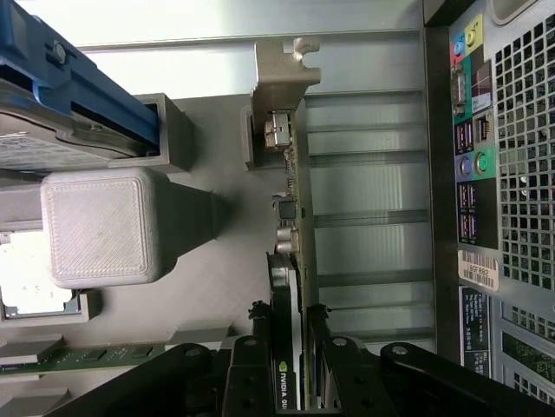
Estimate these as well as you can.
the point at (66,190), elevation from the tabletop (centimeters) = 14
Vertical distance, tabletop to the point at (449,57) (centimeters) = 2
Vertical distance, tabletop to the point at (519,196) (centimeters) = 7
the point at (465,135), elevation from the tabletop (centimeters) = 3
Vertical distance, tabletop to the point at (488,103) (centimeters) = 6
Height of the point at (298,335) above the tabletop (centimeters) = 9
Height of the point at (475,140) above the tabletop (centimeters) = 4
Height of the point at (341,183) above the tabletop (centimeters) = 0
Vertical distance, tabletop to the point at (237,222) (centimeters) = 0
